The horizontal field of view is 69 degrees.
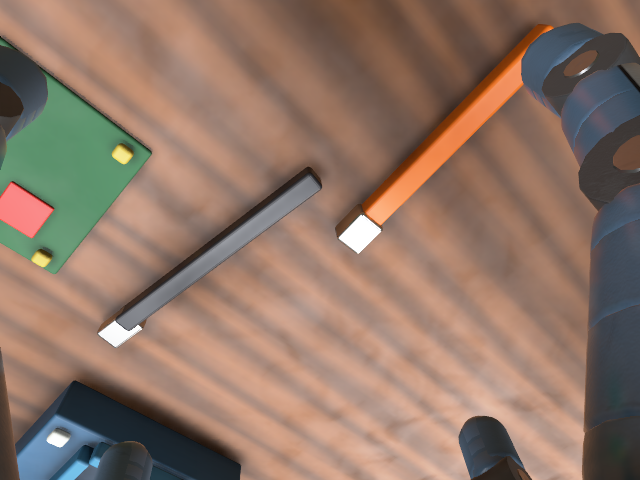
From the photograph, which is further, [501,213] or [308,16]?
[501,213]

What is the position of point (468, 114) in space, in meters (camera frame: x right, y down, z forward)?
(0.068, -0.058, 0.213)

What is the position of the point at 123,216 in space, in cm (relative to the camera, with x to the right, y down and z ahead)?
(-10.0, -1.2, 23.7)

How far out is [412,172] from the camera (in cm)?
22.5

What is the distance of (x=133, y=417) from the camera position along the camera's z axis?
0.293 m

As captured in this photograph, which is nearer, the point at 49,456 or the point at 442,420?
the point at 49,456

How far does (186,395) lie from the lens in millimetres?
297

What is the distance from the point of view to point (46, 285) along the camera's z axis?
0.826ft

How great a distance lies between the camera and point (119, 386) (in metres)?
0.289

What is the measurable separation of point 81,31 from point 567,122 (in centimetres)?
19.2

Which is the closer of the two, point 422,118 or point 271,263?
point 422,118

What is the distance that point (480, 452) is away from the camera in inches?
7.50

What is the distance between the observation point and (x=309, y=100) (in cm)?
21.7

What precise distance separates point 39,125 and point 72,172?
0.080 ft

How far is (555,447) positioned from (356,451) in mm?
152

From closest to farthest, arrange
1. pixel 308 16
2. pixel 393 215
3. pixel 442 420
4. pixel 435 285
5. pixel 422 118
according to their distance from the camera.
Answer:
pixel 308 16 < pixel 422 118 < pixel 393 215 < pixel 435 285 < pixel 442 420

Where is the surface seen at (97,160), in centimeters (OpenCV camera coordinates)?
(-10.5, -3.8, 21.9)

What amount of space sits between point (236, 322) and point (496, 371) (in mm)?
174

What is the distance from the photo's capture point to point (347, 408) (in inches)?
12.32

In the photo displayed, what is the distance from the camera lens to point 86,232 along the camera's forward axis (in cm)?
23.6

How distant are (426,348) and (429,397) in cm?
4.4

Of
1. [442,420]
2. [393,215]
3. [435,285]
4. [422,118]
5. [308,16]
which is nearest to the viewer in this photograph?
[308,16]

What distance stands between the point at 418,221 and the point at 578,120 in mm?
153
